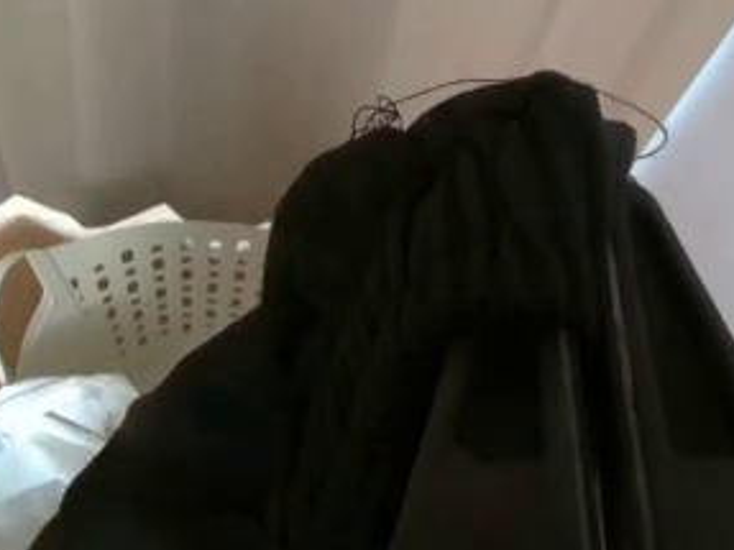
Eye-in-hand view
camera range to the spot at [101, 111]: 45 in
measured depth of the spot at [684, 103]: 44 in
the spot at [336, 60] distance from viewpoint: 42 in
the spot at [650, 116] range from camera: 45 in
